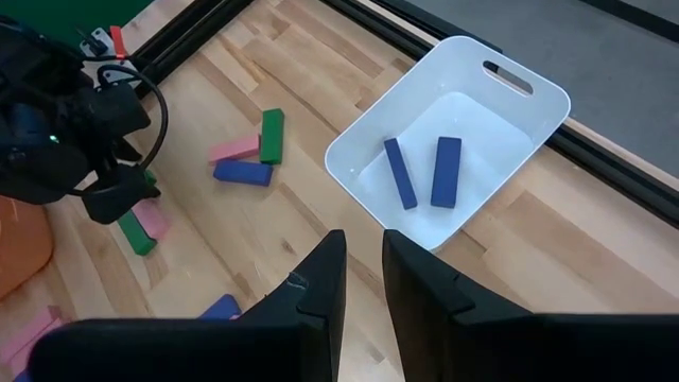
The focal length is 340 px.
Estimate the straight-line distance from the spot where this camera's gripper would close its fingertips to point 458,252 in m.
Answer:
0.266

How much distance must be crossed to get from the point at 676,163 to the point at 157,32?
1459mm

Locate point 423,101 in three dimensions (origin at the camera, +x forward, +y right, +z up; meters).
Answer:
(0.390, 0.098, 0.099)

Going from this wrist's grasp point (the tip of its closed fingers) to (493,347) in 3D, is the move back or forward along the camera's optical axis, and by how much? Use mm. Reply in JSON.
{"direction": "back", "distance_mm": 62}

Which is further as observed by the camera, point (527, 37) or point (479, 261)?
point (527, 37)

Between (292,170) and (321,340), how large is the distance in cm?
38.4

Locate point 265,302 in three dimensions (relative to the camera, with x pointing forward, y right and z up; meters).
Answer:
(0.063, -0.013, -0.021)

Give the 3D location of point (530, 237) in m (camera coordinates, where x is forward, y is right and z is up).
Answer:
(0.334, 0.189, -0.047)

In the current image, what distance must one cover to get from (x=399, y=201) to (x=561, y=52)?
1.328 meters

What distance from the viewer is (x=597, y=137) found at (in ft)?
1.136

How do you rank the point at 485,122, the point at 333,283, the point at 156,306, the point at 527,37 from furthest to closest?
1. the point at 527,37
2. the point at 156,306
3. the point at 485,122
4. the point at 333,283

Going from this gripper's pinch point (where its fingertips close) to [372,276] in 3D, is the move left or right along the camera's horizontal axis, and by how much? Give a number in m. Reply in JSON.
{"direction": "right", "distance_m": 0.026}

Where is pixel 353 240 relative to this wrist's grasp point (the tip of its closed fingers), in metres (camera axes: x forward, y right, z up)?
(0.269, 0.007, -0.038)

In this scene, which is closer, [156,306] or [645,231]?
[645,231]

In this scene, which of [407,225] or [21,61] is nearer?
[407,225]

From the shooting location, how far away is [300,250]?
389 millimetres

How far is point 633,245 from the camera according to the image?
30.9cm

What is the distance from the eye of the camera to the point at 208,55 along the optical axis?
547 mm

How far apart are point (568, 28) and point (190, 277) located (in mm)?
1597

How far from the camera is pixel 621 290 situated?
0.300 meters

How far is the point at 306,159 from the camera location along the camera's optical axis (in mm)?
431

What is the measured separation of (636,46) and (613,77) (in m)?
0.158

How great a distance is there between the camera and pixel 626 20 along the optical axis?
128.4cm

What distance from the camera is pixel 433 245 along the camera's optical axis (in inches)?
13.81

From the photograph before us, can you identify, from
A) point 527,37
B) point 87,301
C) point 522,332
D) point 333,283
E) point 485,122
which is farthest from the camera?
point 527,37

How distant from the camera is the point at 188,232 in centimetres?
43.5

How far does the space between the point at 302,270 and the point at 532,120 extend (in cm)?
34.7
